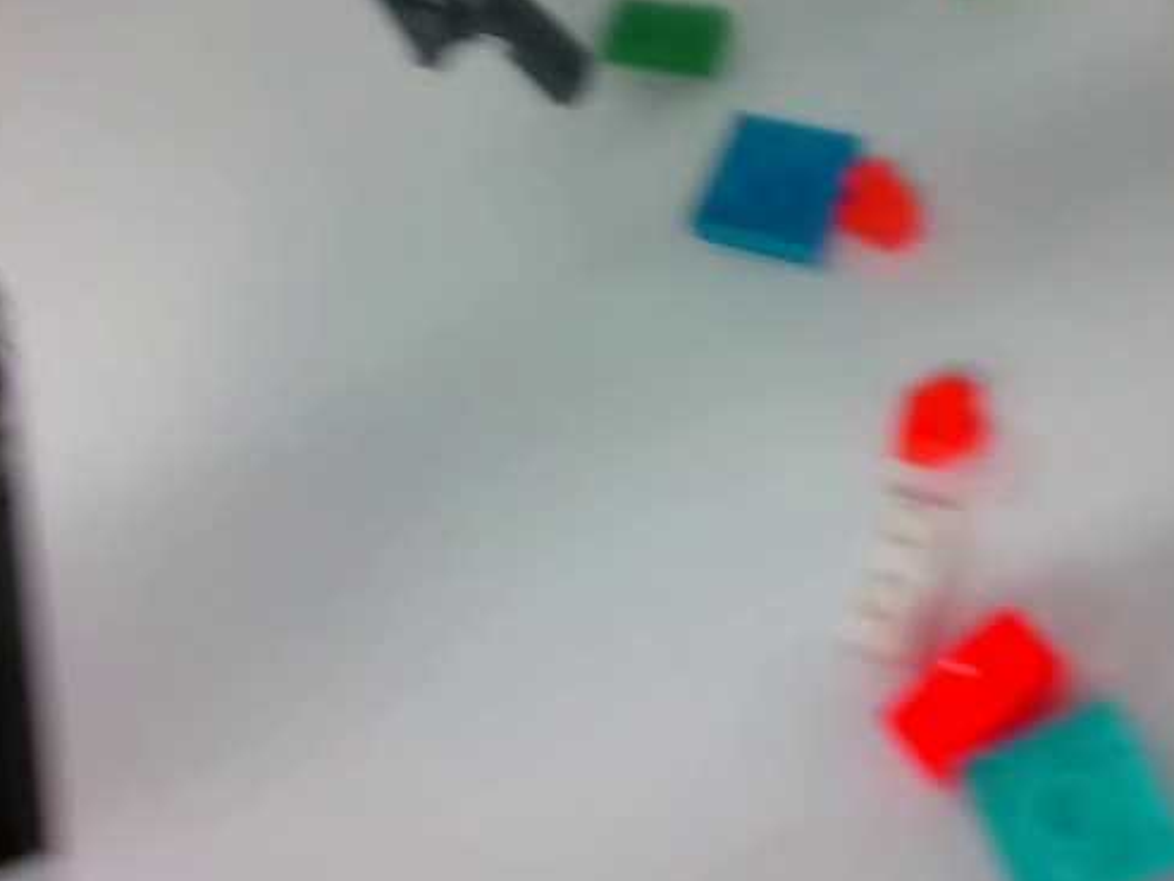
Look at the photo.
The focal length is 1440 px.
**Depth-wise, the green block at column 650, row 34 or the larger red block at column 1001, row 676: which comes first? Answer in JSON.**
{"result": "larger red block"}

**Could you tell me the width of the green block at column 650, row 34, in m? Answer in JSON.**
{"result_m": 0.018}

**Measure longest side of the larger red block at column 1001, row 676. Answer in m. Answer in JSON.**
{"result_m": 0.033}

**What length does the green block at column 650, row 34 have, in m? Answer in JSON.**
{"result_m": 0.032}

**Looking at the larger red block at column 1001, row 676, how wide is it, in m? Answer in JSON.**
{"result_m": 0.018}

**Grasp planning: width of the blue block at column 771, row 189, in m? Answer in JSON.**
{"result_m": 0.029}

